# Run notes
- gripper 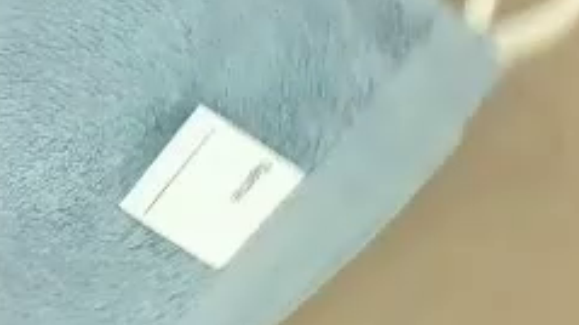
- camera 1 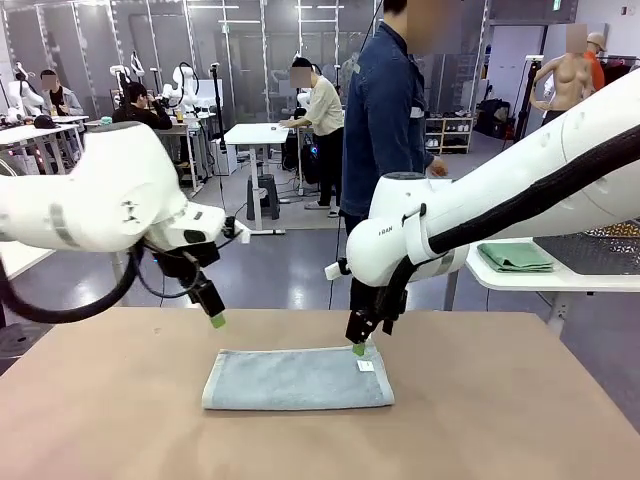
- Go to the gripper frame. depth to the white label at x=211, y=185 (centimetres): 21
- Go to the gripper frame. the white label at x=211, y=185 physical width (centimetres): 3
